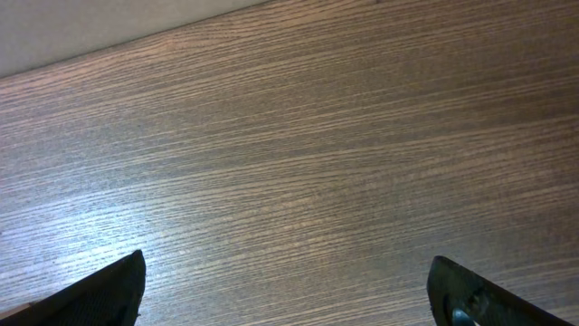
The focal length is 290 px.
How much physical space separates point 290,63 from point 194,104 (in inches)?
2.95

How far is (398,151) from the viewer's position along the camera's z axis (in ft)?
0.653

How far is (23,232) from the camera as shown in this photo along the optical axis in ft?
0.671

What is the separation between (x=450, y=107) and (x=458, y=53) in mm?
40

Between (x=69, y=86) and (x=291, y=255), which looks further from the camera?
(x=69, y=86)

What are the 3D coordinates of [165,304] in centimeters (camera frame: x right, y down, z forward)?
(-8.1, 9.5, 19.4)

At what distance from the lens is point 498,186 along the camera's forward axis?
194 millimetres

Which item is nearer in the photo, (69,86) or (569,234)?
(569,234)

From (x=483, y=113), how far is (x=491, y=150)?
26 millimetres

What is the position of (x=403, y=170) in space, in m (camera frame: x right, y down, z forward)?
(0.079, 0.006, 0.198)

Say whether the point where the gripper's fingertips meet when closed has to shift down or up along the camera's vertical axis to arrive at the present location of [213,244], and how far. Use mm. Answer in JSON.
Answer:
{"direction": "down", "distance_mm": 20}

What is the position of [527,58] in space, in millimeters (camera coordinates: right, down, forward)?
(168, -72, 203)

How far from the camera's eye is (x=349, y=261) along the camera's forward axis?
0.192 meters

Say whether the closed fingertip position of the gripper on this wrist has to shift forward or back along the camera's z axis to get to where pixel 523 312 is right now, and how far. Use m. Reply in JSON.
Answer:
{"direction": "back", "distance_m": 0.035}

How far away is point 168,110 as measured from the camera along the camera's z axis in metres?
0.210

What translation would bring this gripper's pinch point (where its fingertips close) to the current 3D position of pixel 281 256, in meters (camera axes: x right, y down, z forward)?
(-0.003, 0.028, 0.100)

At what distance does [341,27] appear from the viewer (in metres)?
0.211

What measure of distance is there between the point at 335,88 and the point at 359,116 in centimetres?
2.6

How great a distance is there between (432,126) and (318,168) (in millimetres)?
83

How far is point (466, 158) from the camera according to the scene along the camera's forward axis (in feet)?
0.646

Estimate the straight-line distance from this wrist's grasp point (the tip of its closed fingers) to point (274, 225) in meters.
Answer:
0.103

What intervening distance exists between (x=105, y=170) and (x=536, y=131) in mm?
299

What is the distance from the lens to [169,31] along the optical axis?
0.217 metres

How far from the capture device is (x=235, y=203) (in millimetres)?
200
